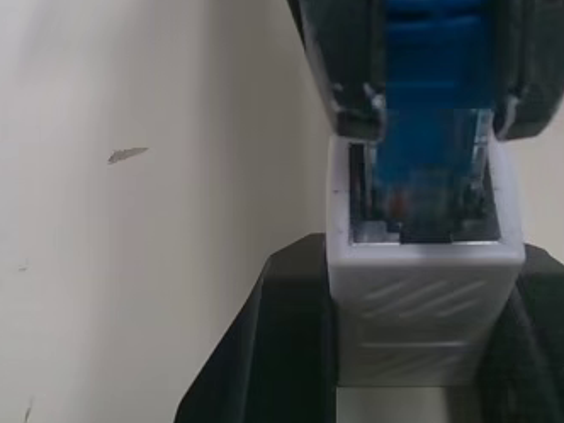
Input: In this image, which is closer: point x=172, y=287 or the white coupler located at x=420, y=277?
Output: the white coupler located at x=420, y=277
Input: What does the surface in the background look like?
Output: It is a plain, pale surface with a few scuff marks.
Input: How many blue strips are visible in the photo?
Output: There is one blue strip.
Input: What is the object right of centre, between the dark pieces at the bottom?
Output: A white plastic part with a rectangular opening
Input: Report the depth value at point x=106, y=379. (Unit: centimetres)
Output: ~9.9 cm
Input: Depth of point x=107, y=112 from the viewer in centimetres?
Output: ~12.8 cm
